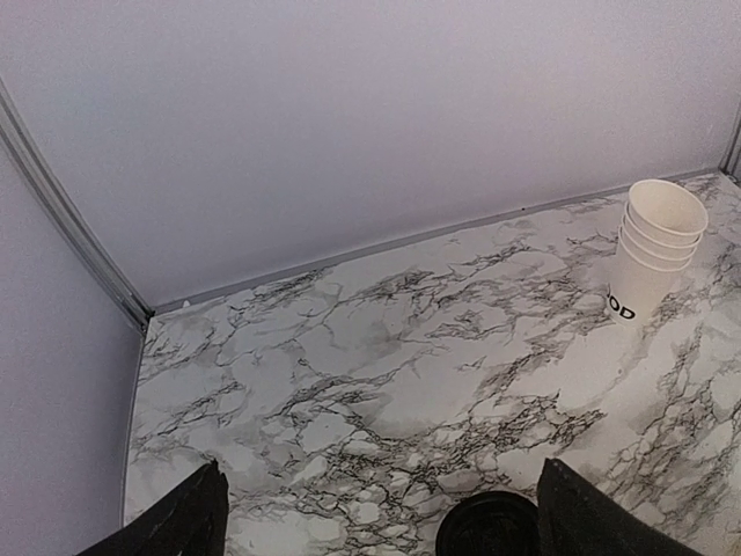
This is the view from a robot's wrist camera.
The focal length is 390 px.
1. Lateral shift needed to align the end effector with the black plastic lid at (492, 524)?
right: 0.092 meters
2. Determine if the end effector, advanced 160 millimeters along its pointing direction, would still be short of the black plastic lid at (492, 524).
no
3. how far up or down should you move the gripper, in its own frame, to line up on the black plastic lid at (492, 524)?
down: 0.200 meters
